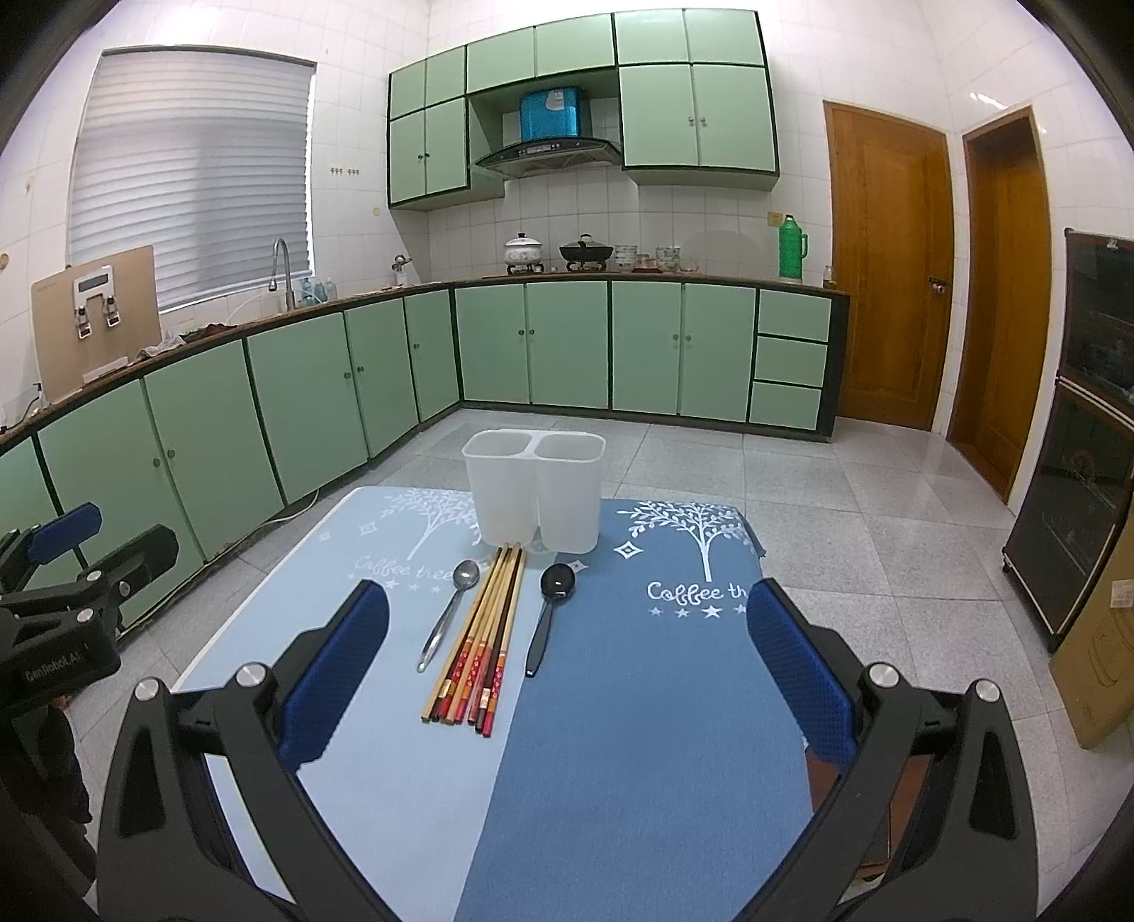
(1) will need to grip the white two-compartment holder at [529, 478], how wide is it
In mm, please. Leave out the unit.
Solution: 140
(2) Find the distance between the spoon at [557, 581] and the camera. In mm, please. Leave out the unit.
Solution: 435
(3) Let me know the depth of the white two-compartment holder at [529, 478]. In mm, please. Leave out the unit.
Solution: 451
